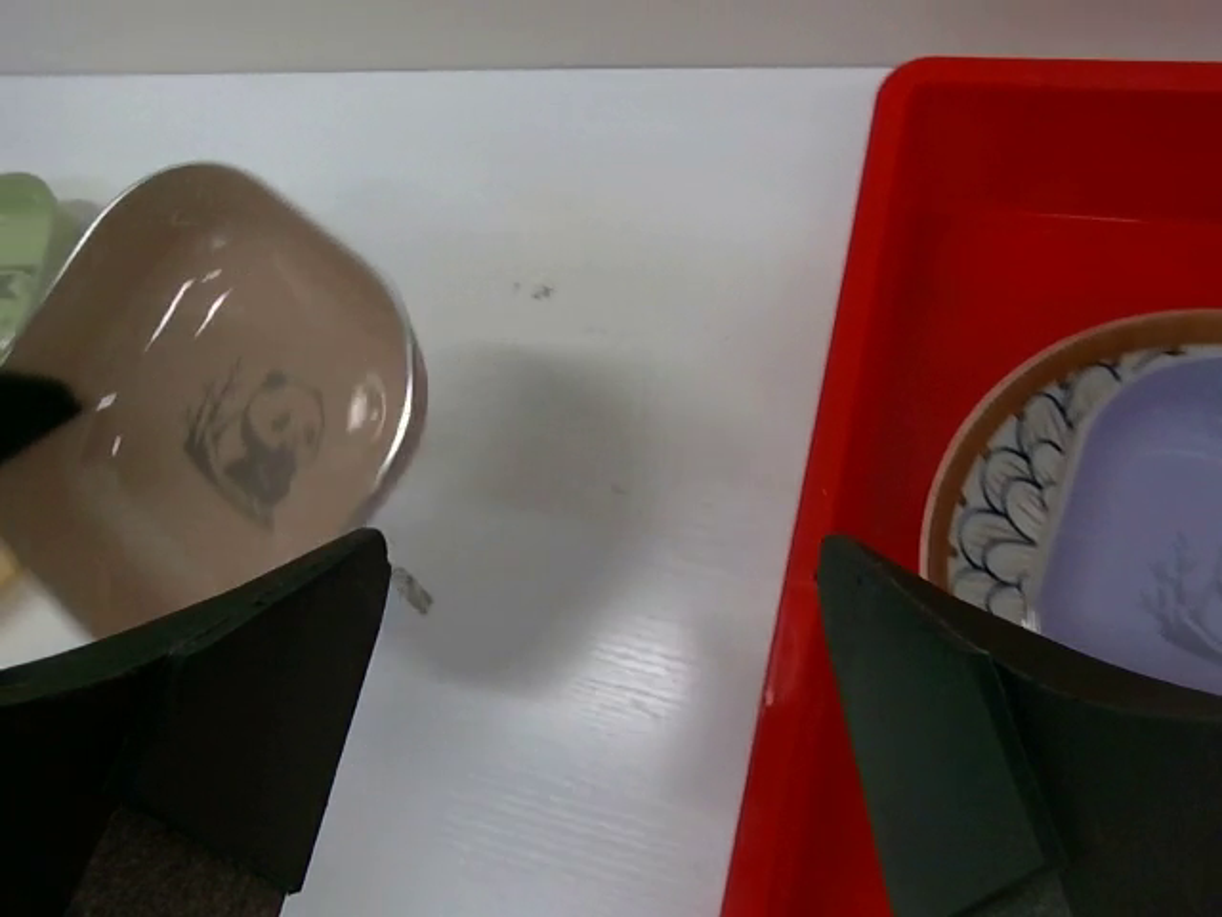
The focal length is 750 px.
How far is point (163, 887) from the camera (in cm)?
8.1
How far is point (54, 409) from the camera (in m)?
0.252
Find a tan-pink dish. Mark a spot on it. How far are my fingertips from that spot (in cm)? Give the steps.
Where the fingertips would meet: at (598, 549), depth ≈ 14.9 cm
Tan-pink dish: at (239, 358), depth ≈ 26.0 cm
Ahead = object depth - fingertip depth = 26.0 - 14.9 = 11.1 cm
Right of the fingertips ≈ -13.0 cm
Down from the fingertips ≈ -5.2 cm
Total distance = √(ahead² + right² + down²) = √(11.1² + (-13.0)² + (-5.2)²) = 17.9 cm
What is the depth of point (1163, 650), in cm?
26.3
